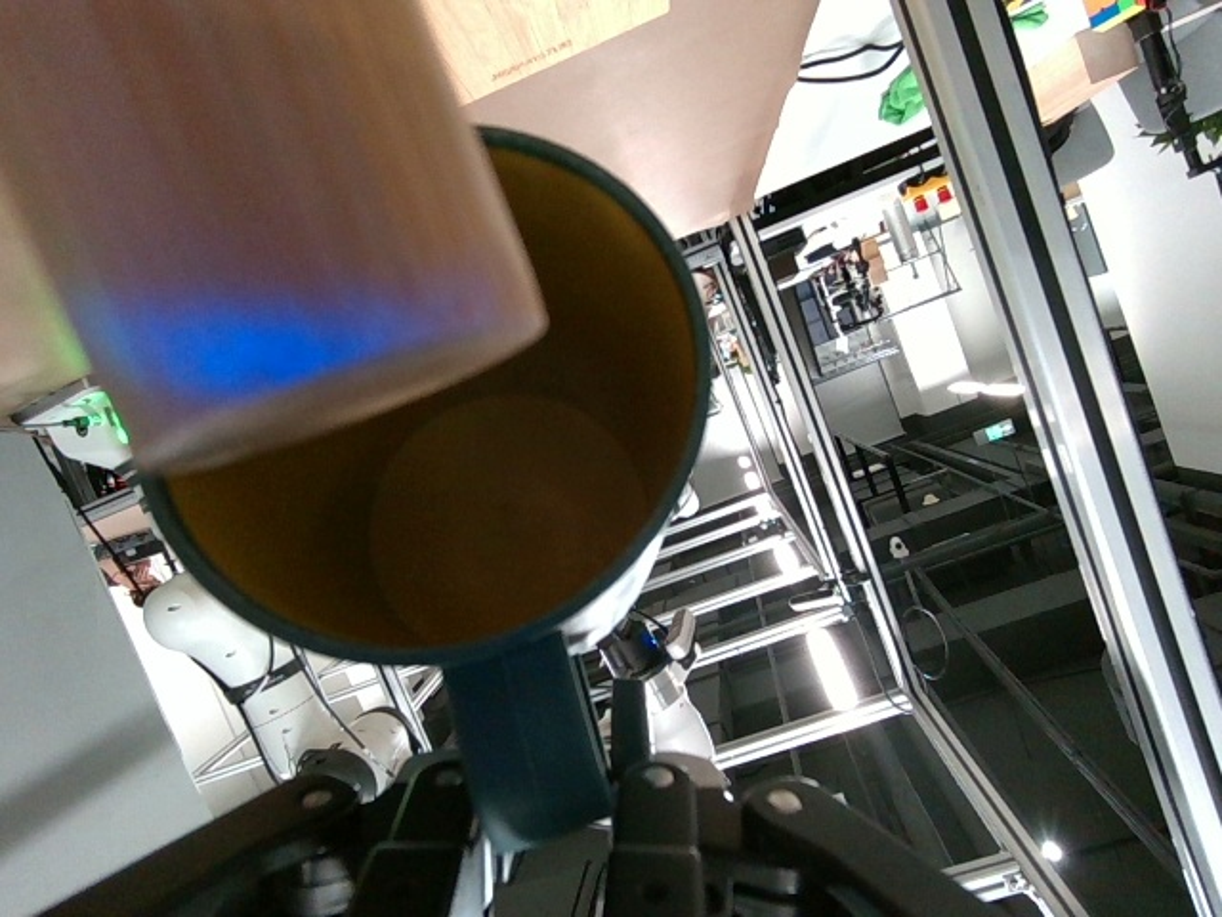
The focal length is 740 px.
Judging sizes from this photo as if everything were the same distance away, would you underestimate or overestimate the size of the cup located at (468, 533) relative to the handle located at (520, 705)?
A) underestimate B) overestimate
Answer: A
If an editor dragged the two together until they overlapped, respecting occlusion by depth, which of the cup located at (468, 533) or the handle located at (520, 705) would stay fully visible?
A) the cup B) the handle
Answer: B
